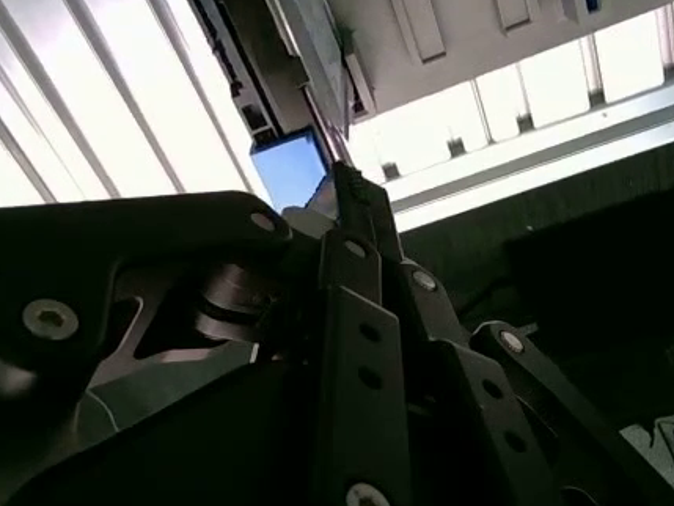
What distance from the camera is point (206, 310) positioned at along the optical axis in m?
0.111

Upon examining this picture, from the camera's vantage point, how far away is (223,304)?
0.111 m

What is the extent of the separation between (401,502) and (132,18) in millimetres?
307

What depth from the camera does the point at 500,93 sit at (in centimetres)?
34.0

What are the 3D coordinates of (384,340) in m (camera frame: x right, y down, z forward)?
(0.007, 0.013, 0.092)

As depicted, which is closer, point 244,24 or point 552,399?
point 552,399

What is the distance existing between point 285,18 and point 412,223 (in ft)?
0.732

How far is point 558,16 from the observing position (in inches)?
12.13

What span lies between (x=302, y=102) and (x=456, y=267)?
1211 millimetres

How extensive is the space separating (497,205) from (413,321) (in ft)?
4.000

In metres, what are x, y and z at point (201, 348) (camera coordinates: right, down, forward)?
(-0.025, 0.018, 0.114)

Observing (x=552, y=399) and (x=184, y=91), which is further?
(x=184, y=91)

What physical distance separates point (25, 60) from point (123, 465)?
321 millimetres

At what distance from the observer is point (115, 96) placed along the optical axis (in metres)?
0.335

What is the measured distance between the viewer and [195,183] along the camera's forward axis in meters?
0.365

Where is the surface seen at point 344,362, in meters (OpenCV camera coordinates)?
(0.001, 0.015, 0.083)

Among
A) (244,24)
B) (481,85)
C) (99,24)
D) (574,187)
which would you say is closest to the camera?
(244,24)

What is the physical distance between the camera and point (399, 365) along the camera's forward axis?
3.51 inches

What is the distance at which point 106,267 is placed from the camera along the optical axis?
0.282 feet

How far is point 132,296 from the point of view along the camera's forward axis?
0.312ft

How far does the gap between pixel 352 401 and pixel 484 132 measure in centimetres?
29.9

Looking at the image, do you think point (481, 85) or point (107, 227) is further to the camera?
point (481, 85)

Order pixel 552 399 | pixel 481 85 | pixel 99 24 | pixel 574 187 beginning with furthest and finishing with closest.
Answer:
pixel 574 187 > pixel 481 85 > pixel 99 24 > pixel 552 399
